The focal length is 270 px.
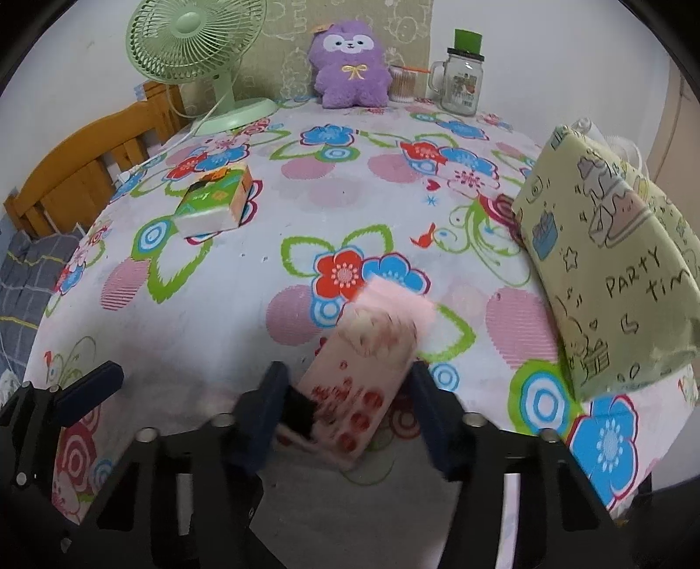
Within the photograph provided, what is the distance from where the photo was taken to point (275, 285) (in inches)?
6.13

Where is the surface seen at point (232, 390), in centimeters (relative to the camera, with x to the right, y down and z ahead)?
(-5.6, 4.4, 11.9)

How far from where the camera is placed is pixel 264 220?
7.56 inches

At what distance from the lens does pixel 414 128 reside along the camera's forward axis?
12.48 inches

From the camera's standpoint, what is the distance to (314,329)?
13.9cm

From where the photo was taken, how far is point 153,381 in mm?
118

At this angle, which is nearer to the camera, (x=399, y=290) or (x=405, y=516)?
(x=405, y=516)

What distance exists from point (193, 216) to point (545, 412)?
0.850ft

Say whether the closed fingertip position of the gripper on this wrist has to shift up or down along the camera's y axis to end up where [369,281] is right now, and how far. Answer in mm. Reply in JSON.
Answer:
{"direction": "up", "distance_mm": 47}

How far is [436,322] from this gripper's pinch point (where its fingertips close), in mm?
54

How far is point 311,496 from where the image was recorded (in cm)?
9.1

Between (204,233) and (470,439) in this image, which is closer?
(470,439)

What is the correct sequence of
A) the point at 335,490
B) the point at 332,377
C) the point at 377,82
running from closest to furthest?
1. the point at 335,490
2. the point at 332,377
3. the point at 377,82

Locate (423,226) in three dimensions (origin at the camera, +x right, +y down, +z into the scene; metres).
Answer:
(0.055, -0.054, 0.186)

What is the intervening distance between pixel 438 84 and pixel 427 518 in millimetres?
647

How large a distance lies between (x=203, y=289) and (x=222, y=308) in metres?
0.022

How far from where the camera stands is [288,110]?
39.4 cm

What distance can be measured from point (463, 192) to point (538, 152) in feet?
0.951

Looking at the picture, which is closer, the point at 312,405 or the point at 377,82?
the point at 312,405

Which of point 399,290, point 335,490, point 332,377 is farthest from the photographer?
point 399,290

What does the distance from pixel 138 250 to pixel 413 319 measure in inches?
9.00

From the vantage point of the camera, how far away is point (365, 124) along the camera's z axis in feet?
1.061

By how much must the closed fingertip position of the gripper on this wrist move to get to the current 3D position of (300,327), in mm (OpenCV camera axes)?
(-26, -22, 10)

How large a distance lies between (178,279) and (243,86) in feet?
1.738

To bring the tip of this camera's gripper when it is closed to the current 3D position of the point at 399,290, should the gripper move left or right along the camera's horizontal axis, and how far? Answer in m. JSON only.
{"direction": "right", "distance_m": 0.027}

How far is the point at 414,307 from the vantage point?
0.138 meters

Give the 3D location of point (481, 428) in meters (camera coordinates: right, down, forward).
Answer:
(0.041, 0.039, 0.068)
